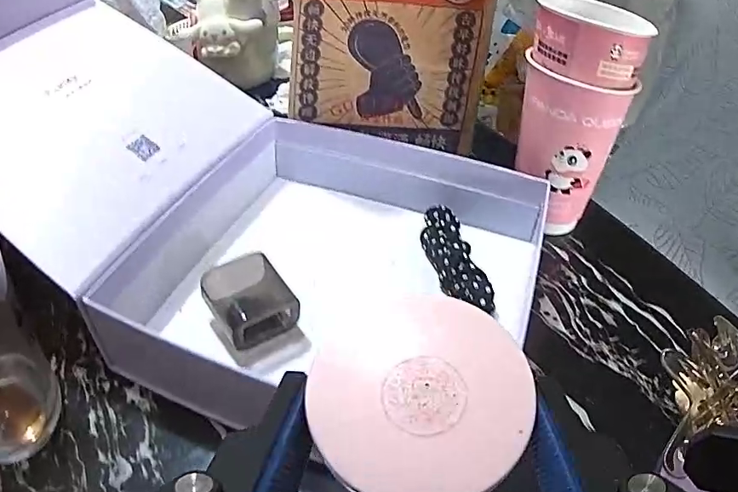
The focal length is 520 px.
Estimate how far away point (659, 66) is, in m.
0.817
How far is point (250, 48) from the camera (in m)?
0.507
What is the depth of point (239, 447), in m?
0.089
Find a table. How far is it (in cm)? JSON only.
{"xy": [145, 441], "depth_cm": 23.7}
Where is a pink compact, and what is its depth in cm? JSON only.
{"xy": [419, 398], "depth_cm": 10.4}
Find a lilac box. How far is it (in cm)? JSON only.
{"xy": [179, 356], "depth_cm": 22.6}
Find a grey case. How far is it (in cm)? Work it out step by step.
Position in the image: (251, 300)
Edges: (231, 261), (269, 340)
Span in the image = sqrt((269 - 231)^2 + (340 - 261)^2) = 88 px
True span: about 5.0 cm
Distance from the camera = focal length * true span / span in the image = 520 * 5.0 / 88 = 29.5 cm
